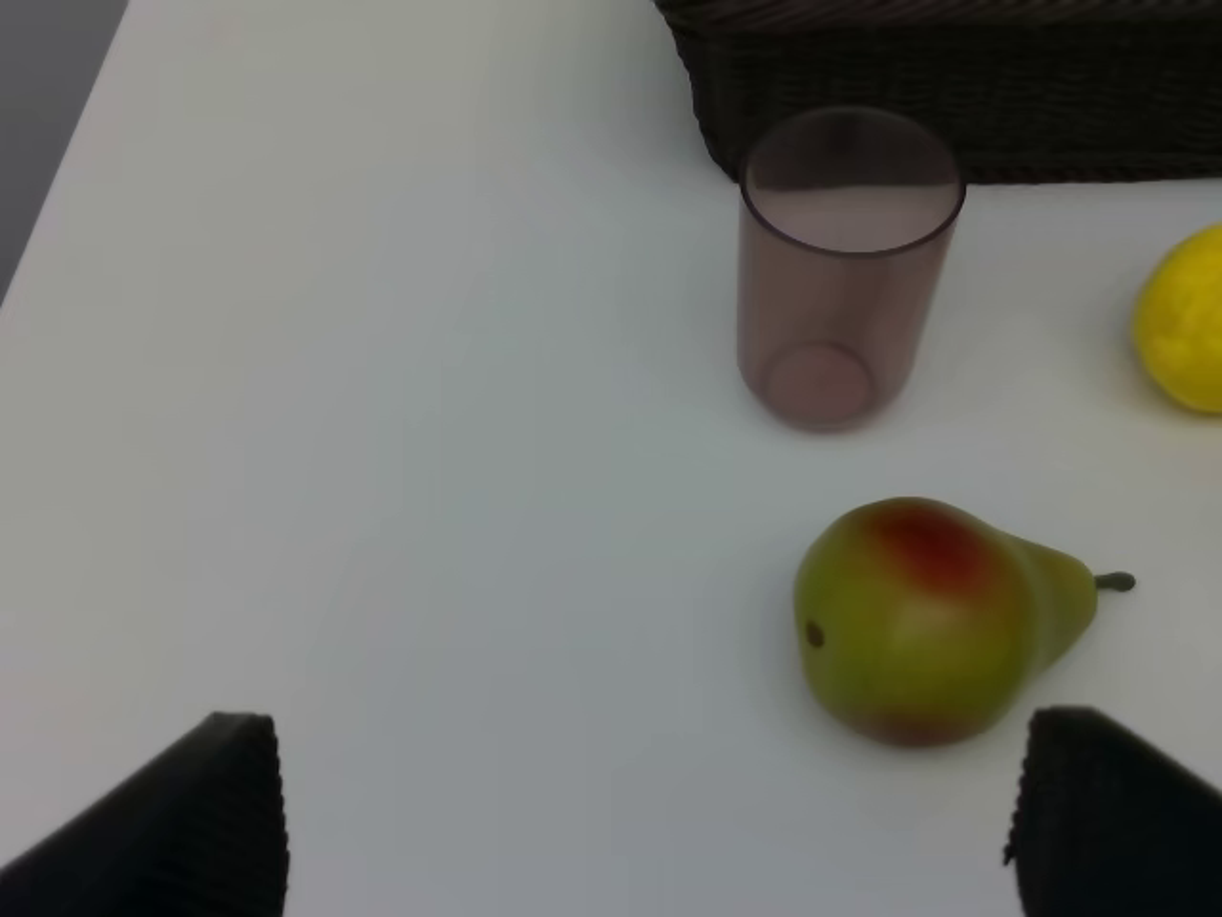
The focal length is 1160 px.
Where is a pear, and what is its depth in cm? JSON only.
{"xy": [930, 612], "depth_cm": 27.6}
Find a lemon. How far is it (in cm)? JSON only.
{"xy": [1177, 325], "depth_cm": 34.9}
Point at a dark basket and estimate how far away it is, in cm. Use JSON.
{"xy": [1045, 90], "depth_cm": 38.3}
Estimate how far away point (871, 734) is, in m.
0.29
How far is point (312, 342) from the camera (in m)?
0.40
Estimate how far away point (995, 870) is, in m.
0.30
